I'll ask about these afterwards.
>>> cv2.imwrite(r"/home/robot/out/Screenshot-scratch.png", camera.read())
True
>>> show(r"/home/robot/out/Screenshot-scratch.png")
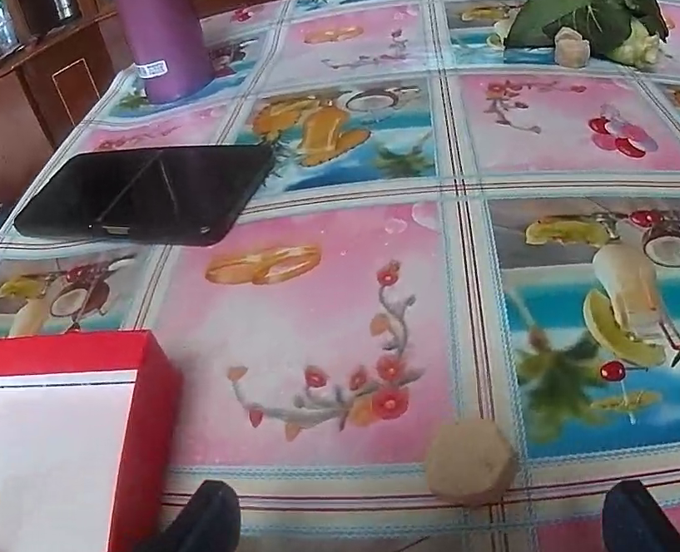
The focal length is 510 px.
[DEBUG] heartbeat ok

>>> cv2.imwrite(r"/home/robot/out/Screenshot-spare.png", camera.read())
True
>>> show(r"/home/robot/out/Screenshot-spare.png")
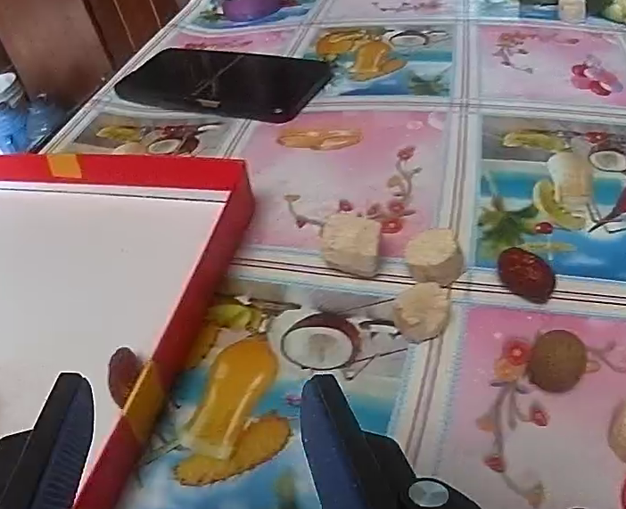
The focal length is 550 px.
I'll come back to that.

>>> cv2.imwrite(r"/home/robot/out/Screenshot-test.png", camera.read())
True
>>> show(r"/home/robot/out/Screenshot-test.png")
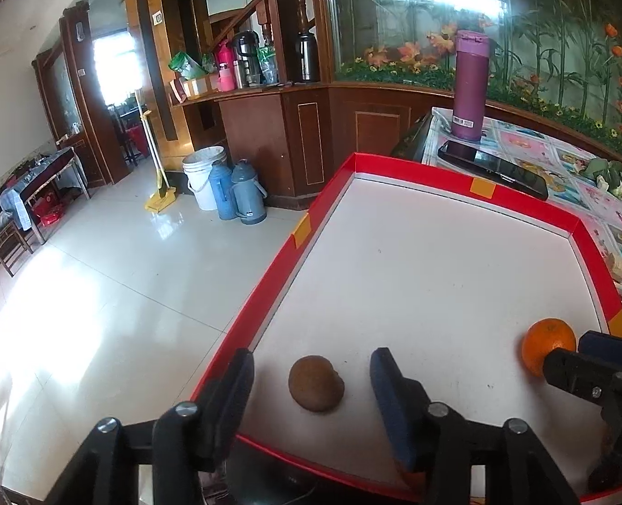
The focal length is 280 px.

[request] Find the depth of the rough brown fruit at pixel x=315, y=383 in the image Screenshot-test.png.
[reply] 11.2 centimetres
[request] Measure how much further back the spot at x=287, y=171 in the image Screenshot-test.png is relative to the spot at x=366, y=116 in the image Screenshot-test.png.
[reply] 23.6 centimetres
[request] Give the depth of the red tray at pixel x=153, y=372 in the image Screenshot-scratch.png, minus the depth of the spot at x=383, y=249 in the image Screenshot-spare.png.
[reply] -10.0 centimetres
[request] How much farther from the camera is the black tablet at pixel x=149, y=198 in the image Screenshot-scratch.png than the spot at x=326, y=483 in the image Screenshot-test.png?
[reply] 17.6 centimetres
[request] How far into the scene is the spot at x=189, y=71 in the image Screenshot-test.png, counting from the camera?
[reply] 136.9 centimetres
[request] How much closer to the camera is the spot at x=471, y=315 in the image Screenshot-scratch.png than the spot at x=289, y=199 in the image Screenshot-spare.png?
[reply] 11.7 centimetres
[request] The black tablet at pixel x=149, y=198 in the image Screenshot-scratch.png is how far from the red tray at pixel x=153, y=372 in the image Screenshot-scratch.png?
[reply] 13.6 centimetres
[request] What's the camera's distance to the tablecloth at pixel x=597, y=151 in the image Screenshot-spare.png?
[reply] 28.8 centimetres
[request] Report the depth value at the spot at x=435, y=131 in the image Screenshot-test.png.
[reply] 44.3 centimetres
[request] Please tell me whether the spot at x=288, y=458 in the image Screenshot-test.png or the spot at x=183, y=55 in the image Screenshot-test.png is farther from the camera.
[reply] The spot at x=183, y=55 in the image Screenshot-test.png
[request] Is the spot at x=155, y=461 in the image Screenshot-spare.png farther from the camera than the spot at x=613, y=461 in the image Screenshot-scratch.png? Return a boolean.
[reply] True
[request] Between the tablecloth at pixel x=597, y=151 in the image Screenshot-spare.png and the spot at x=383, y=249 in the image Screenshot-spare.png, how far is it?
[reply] 14.9 centimetres
